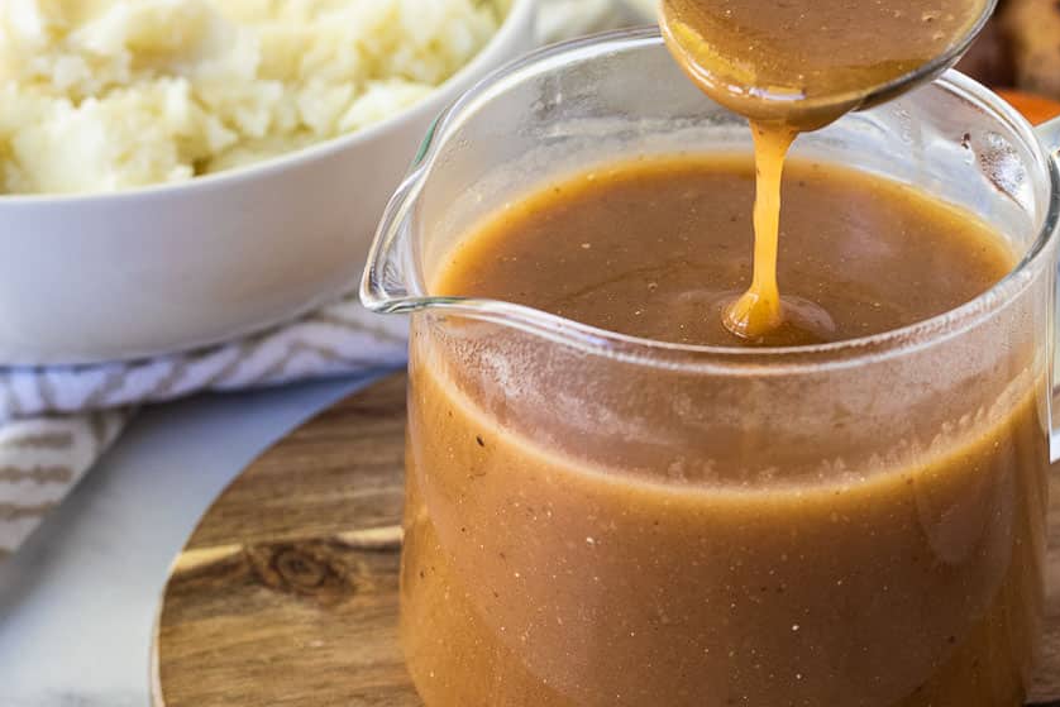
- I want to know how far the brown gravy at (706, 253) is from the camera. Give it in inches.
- roughly 18 inches
